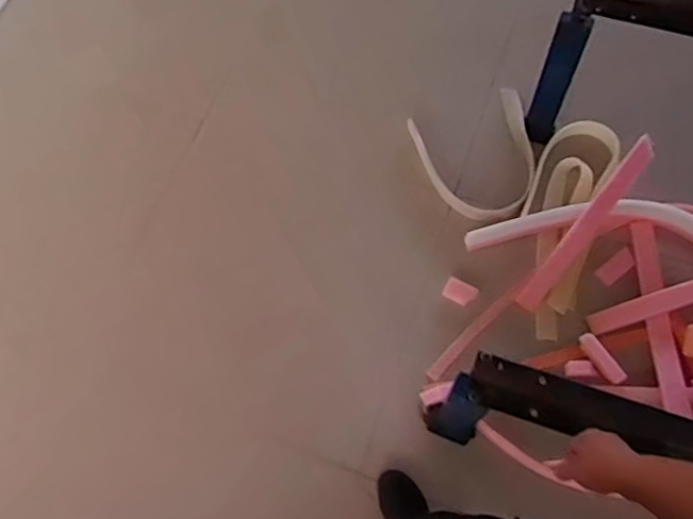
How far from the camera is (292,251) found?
1.563 meters

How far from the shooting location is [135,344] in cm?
157.5

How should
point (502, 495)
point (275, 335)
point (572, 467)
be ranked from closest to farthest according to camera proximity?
point (572, 467), point (502, 495), point (275, 335)

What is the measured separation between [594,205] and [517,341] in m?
0.392

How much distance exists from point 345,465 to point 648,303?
86.2 centimetres

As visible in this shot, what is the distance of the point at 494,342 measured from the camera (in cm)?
158.5

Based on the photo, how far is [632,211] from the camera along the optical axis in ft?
5.142

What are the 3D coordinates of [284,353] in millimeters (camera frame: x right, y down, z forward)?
(-158, 241, 1596)

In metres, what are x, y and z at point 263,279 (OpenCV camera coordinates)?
(-0.211, 0.050, 1.587)

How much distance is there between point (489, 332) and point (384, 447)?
1.274 ft

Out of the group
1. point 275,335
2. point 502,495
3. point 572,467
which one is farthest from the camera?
point 275,335

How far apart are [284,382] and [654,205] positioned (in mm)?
1050

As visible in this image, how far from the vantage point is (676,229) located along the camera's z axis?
5.175 feet

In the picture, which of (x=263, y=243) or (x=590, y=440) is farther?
(x=263, y=243)

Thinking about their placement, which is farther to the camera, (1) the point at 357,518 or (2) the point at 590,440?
(1) the point at 357,518

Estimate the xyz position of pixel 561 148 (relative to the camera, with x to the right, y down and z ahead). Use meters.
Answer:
(0.627, -0.325, 1.811)

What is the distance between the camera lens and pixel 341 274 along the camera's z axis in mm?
1590

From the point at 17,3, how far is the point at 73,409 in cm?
156.8

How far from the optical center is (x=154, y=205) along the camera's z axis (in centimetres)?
204.2

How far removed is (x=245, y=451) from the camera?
1.550 meters

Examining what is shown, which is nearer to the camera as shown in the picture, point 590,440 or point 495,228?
point 590,440

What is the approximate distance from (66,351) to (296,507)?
69.8 cm

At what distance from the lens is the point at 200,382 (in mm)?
1585
